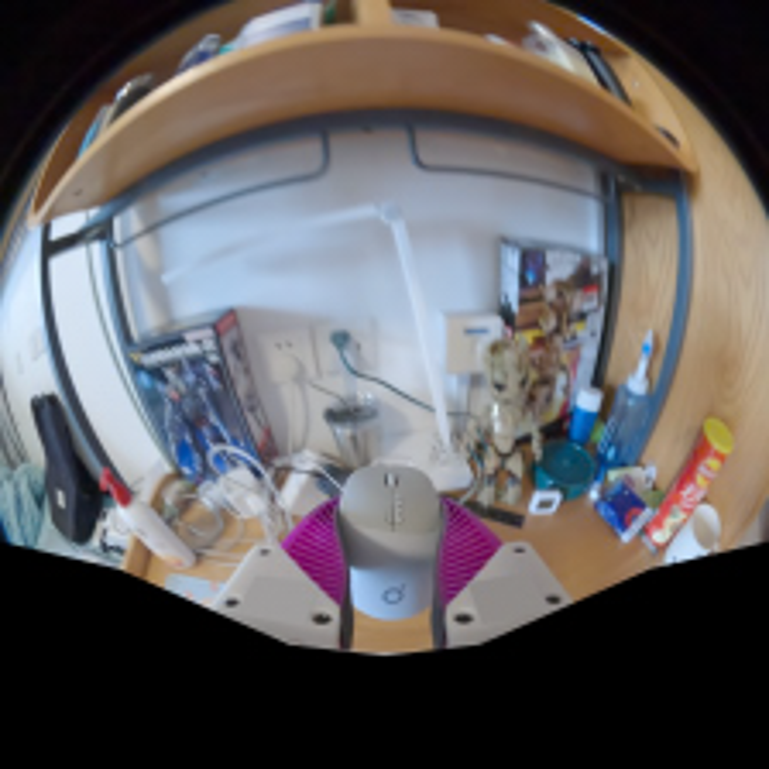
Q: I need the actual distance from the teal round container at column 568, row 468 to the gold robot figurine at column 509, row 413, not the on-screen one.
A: 157 mm
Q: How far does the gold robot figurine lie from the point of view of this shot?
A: 416 mm
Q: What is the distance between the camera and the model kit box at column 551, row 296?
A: 382 mm
